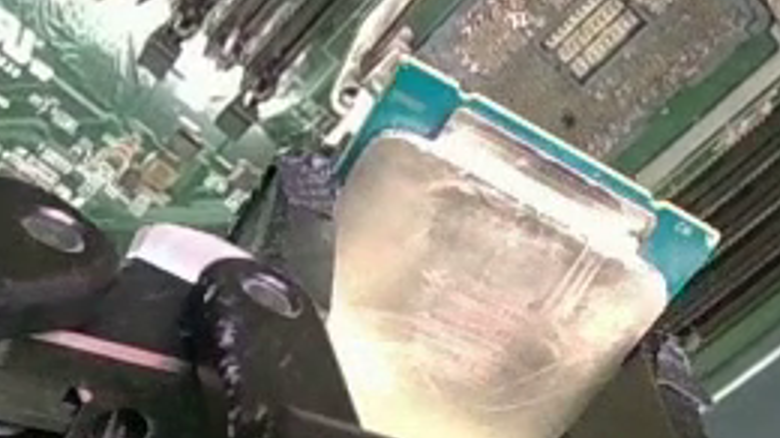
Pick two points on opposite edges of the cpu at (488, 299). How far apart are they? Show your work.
Physical size ≈ 4.1 cm
Edges: (336, 201), (608, 376)
Size in pixels = √((608 - 336)² + (376 - 201)²) = 323 px
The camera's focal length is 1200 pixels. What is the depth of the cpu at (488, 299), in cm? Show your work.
Distance from the camera = focal length · physical size / size in pixels = 1200 · 4.1 / 323 = 15.2 cm
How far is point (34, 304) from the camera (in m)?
0.097
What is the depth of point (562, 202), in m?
0.139
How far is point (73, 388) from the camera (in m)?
0.104
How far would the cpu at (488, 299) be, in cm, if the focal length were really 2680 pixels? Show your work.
Distance from the camera = focal length · physical size / size in pixels = 2680 · 4.1 / 323 = 34.0 cm
